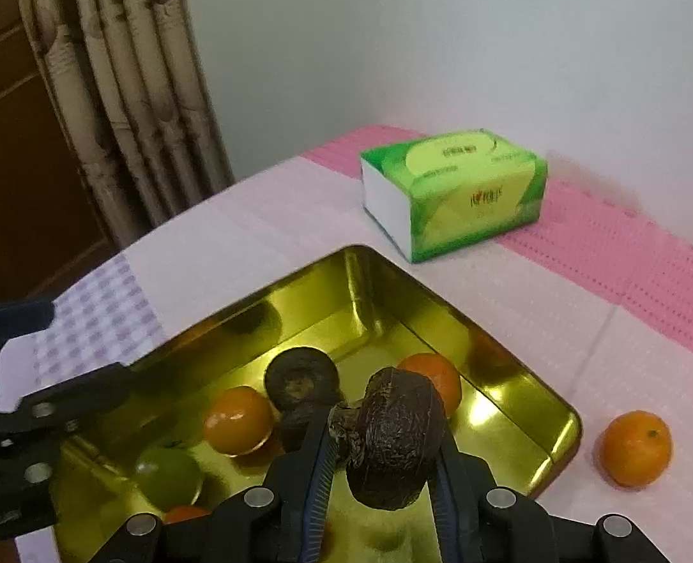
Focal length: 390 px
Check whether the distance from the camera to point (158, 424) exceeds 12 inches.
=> No
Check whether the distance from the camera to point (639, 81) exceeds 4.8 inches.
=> Yes
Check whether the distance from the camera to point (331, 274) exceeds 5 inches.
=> Yes
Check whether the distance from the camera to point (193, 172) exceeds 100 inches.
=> No
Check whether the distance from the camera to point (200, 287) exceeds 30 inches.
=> No
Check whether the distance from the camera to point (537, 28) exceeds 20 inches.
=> No
